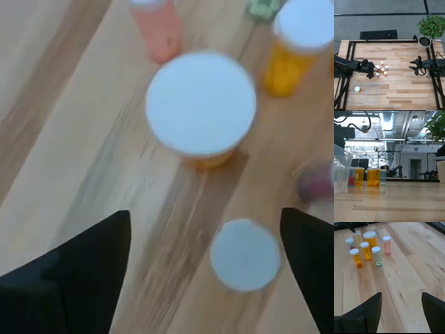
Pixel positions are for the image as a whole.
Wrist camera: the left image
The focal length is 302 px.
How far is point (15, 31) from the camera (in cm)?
21.6
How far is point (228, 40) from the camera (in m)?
0.197
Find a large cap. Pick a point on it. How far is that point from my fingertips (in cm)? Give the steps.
Where the fingertips would meet: pixel (204, 222), depth ~ 11.0 cm
Large cap: pixel (200, 102), depth ~ 12.3 cm
Forward = object depth - fingertip depth = 12.3 - 11.0 = 1.3 cm
Right of the fingertips ~ 0.0 cm
Down from the fingertips ~ -4.7 cm
Distance = sqrt(forward**2 + right**2 + down**2) = sqrt(1.3**2 + 0.0**2 + (-4.7)**2) = 4.9 cm
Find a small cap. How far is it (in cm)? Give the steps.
Pixel: (246, 255)
Edge pixels: (213, 241), (277, 272)
Apparent size = sqrt((277 - 213)**2 + (272 - 241)**2) = 71 px
Physical size ~ 2.7 cm
Distance from the camera = focal length * physical size / apparent size = 302 * 2.7 / 71 = 11.5 cm
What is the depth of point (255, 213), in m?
0.179
